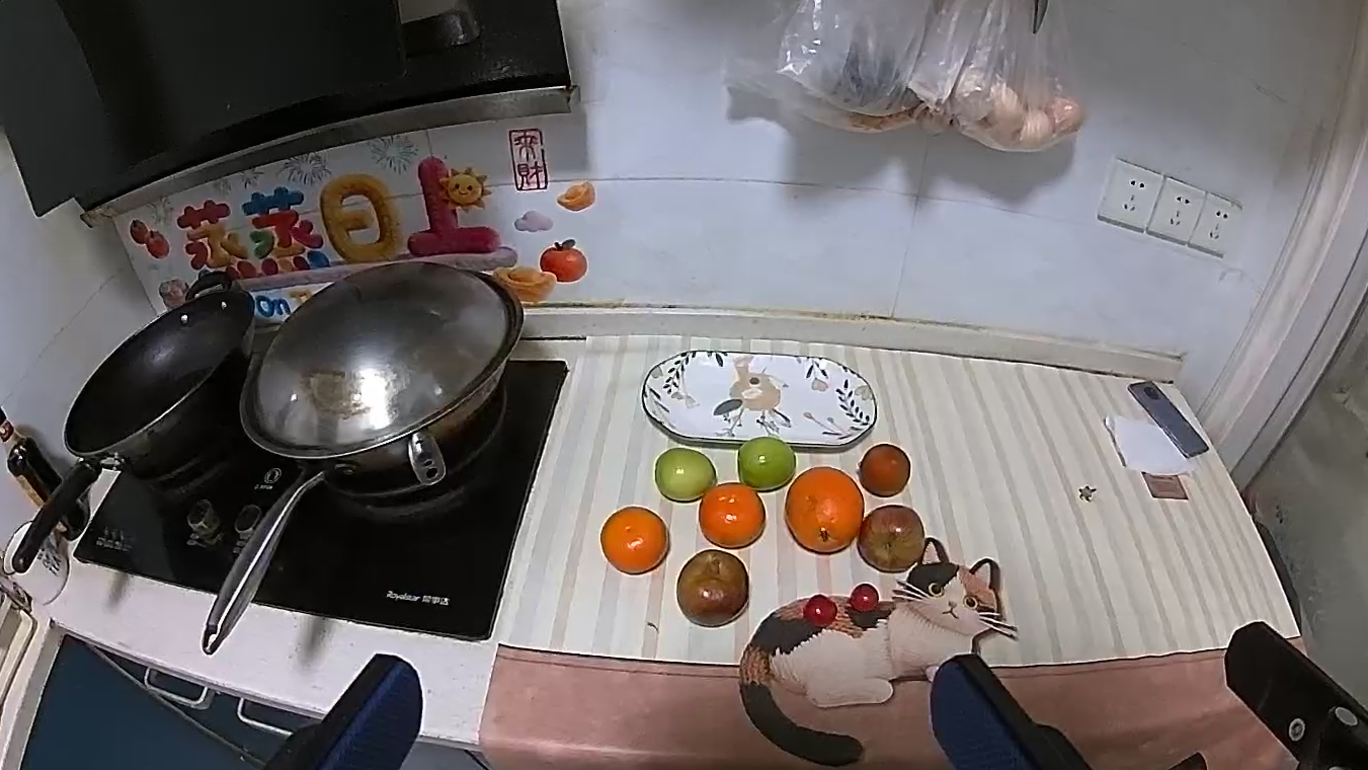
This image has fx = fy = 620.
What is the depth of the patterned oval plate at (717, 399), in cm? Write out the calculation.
Physical size ~ 28.1 cm
Edges: (642, 393), (875, 407)
Size in pixels = sqrt((875 - 642)**2 + (407 - 393)**2) = 233 px
Depth = focal length * physical size / size in pixels = 620 * 28.1 / 233 = 74.8 cm
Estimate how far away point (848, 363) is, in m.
0.803
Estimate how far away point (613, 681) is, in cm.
52.0
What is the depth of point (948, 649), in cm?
52.7
